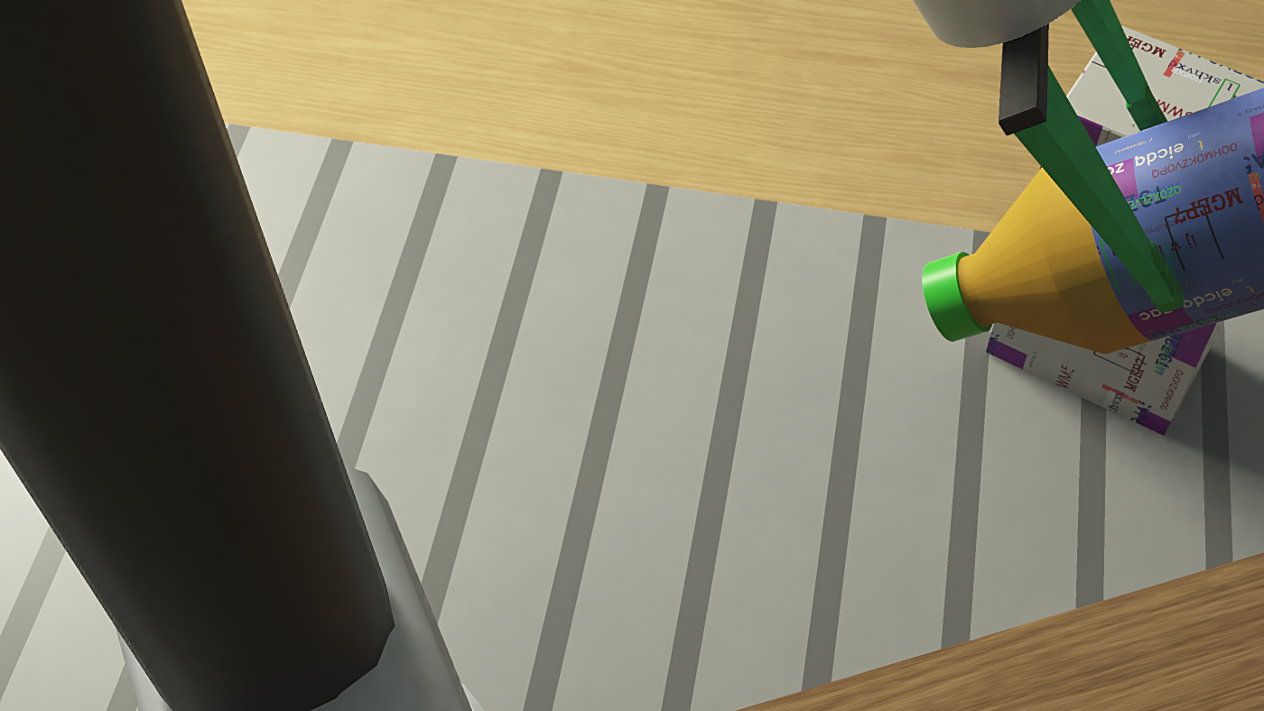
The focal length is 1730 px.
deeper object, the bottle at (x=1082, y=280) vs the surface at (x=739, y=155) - The surface at (x=739, y=155).
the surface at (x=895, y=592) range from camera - 74.5 cm.
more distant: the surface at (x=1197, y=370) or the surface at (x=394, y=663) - The surface at (x=1197, y=370).
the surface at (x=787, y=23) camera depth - 187.3 cm.
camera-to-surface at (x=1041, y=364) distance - 80.8 cm.
